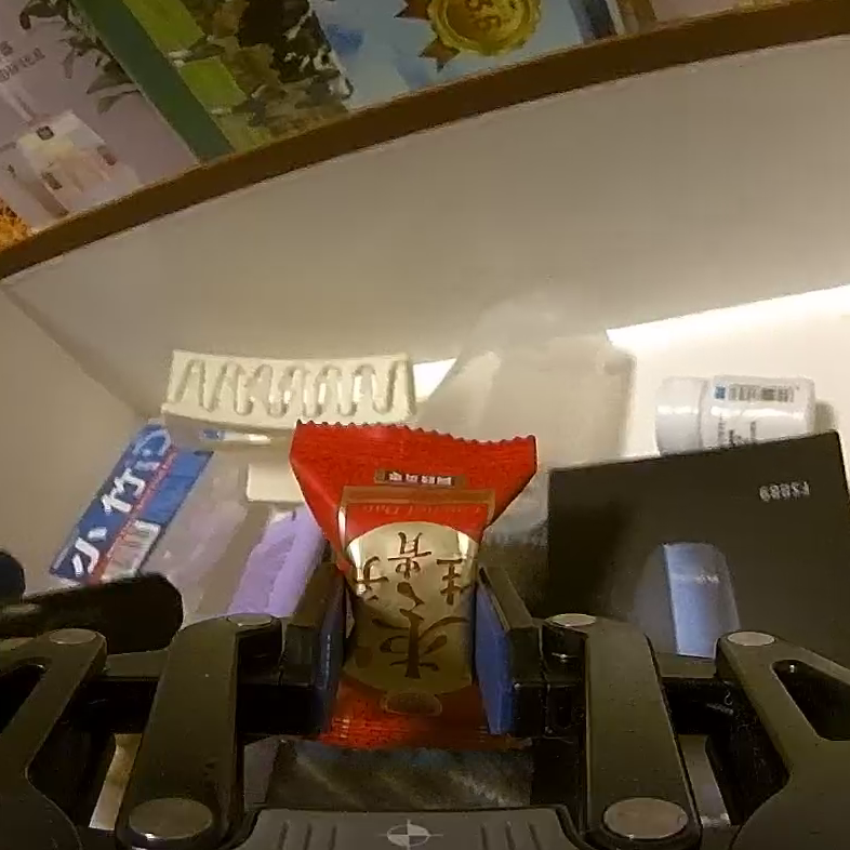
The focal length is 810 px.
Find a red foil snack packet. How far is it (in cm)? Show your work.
Position in the image: (406, 504)
Opposite edges: (409, 745), (413, 429)
Size in the image = √((413 - 409)² + (745 - 429)²) = 316 px
Physical size ≈ 5.8 cm
Distance = focal length · physical size / size in the image = 810 · 5.8 / 316 = 14.9 cm
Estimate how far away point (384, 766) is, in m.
0.203
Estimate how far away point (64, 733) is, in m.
0.070
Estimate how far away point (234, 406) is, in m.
0.264
